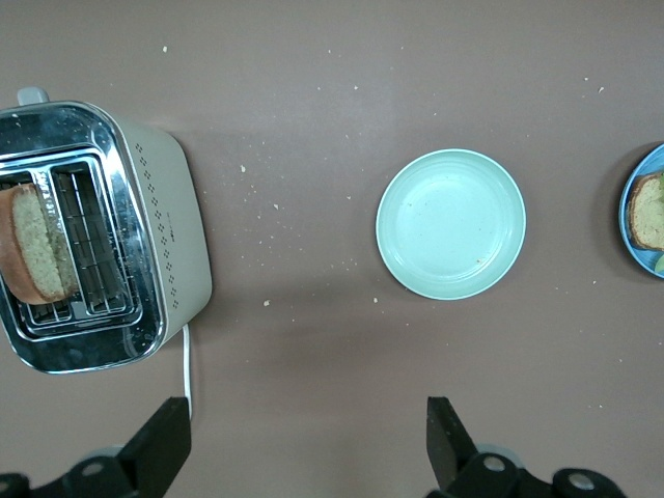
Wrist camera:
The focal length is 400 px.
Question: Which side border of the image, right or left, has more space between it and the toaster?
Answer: right

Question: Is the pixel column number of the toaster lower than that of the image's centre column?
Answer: yes

